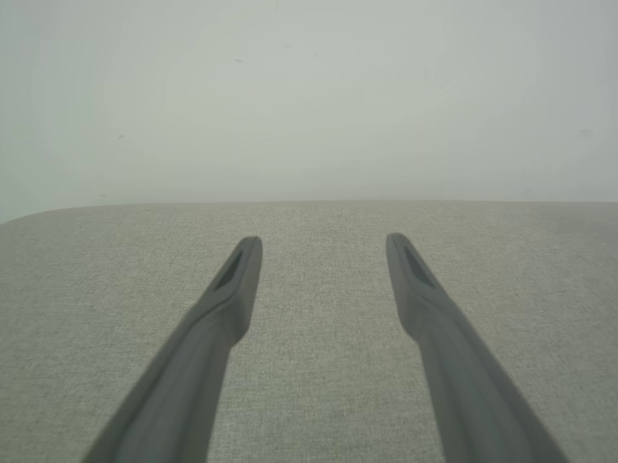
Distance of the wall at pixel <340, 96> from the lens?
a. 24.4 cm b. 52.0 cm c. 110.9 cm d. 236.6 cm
b.
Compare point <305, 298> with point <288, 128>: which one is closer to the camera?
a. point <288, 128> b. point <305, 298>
b.
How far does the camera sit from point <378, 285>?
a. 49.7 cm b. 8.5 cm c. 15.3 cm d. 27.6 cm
d.
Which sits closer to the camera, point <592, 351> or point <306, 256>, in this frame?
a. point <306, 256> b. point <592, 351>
b.
